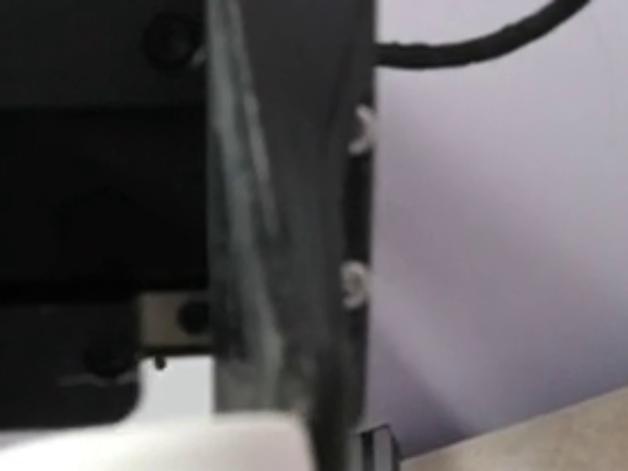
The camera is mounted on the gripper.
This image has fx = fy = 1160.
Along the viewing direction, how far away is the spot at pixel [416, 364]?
roughly 0.750 m
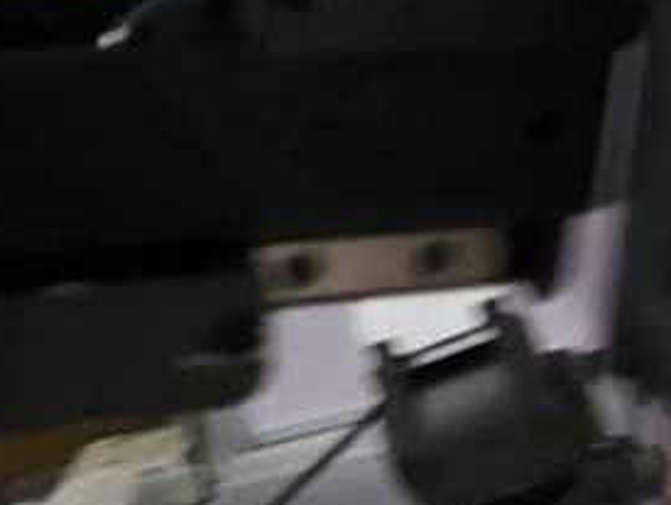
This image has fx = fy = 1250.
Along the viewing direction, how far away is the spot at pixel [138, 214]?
roughly 0.146 m
